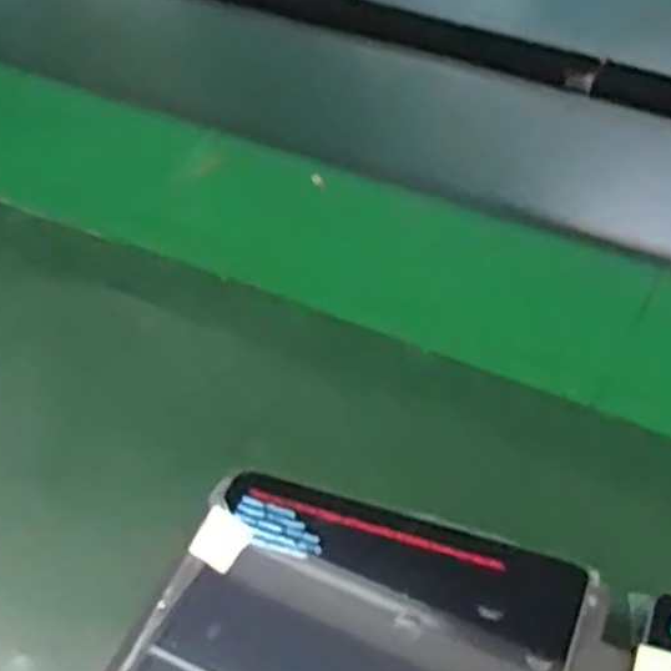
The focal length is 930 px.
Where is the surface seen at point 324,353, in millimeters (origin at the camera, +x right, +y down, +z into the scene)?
(-4, 12, 518)

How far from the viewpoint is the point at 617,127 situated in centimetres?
71.8

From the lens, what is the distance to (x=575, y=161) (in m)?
0.742

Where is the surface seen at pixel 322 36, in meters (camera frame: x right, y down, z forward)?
(-0.007, -0.240, 0.811)

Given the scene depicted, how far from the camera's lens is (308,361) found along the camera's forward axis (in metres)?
0.516

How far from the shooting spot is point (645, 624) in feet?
1.173

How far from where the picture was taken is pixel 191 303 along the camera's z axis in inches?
21.76

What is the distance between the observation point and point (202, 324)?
1.772ft

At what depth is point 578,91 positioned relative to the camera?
0.720m

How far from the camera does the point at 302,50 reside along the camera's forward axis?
2.727 ft

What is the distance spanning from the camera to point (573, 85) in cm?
71.8
